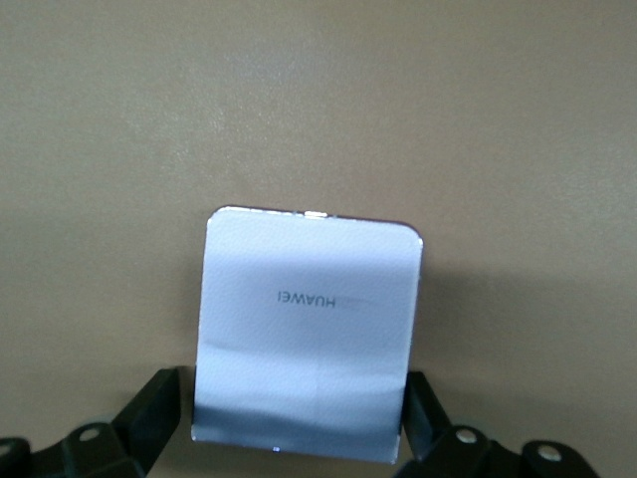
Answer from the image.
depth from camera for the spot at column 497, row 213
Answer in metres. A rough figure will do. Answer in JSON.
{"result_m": 0.15}

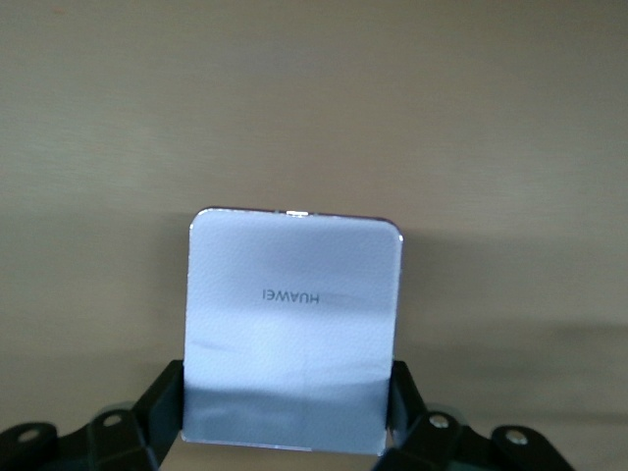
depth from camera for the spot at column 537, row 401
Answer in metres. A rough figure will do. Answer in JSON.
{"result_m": 0.19}

